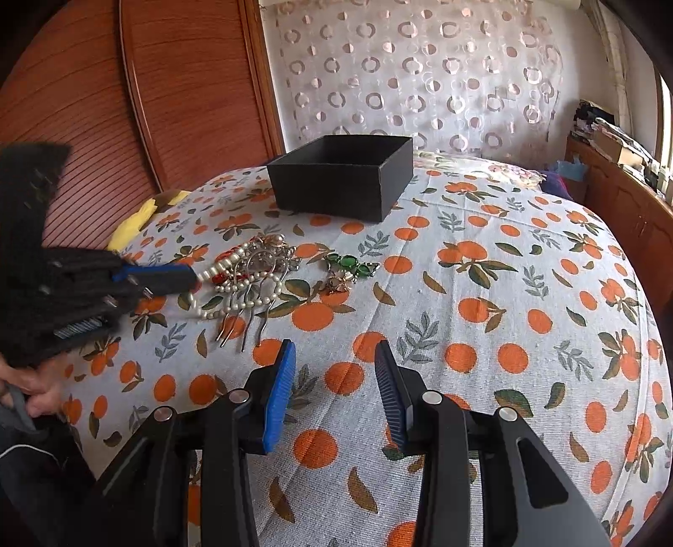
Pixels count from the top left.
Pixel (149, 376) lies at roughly 14.3 centimeters from the camera.
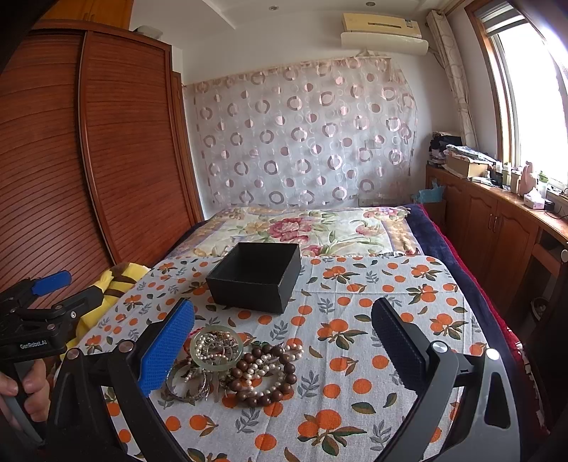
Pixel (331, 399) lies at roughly 18.6 centimeters from the camera.
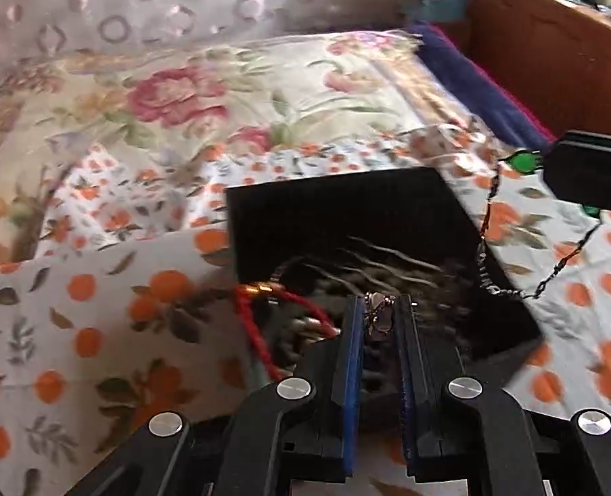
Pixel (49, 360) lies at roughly 21.0 centimeters from the camera.
